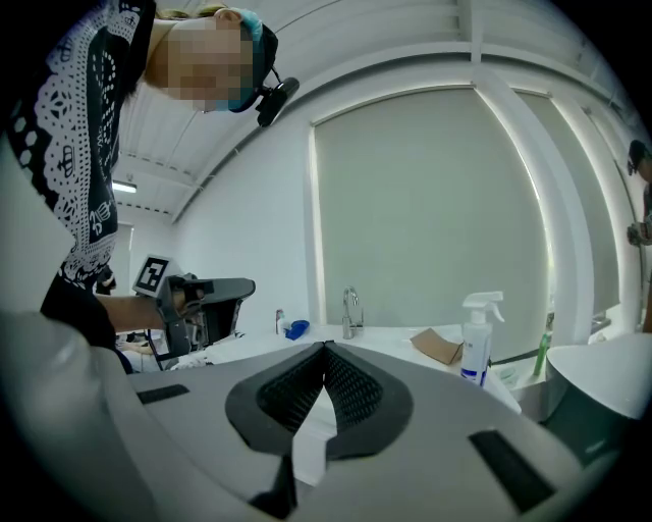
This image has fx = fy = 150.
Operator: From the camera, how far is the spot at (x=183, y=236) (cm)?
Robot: It's roughly 239.7 centimetres from the lens.
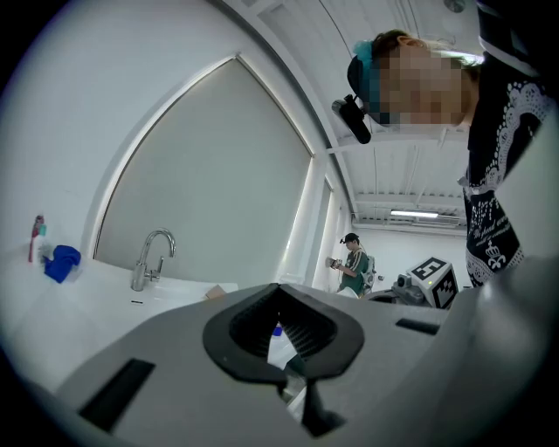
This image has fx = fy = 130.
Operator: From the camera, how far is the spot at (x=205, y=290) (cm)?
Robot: It's roughly 55.5 centimetres from the lens.
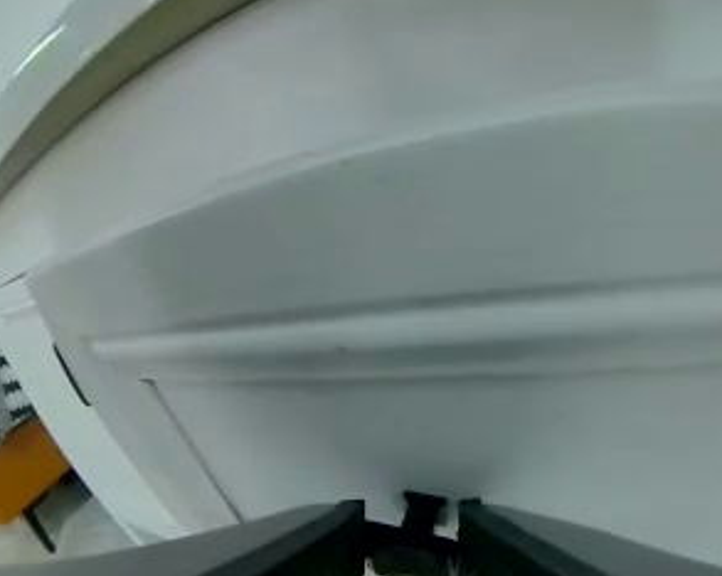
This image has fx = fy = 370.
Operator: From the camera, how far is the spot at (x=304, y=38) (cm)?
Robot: It's roughly 16.8 centimetres from the lens.
